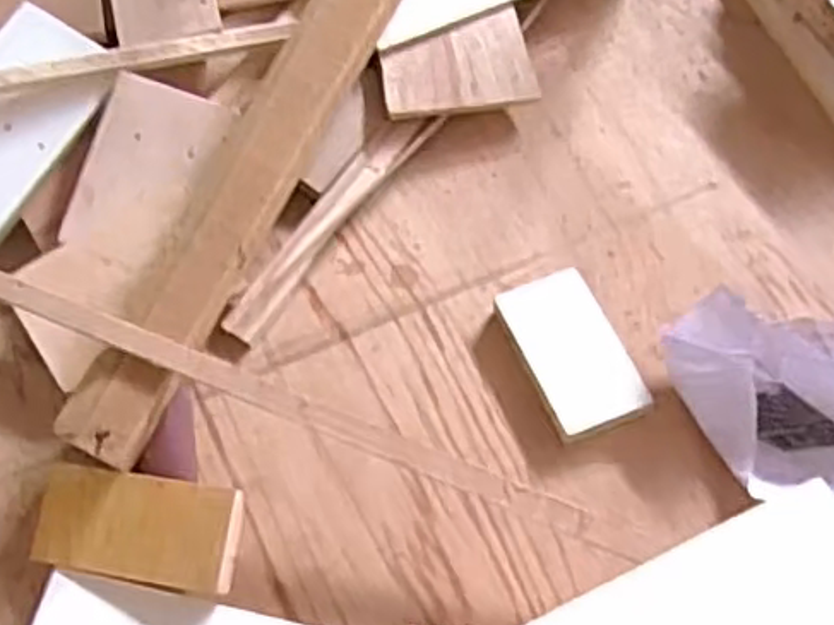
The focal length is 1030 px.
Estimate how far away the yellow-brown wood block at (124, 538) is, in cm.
65.1
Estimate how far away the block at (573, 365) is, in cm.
69.8
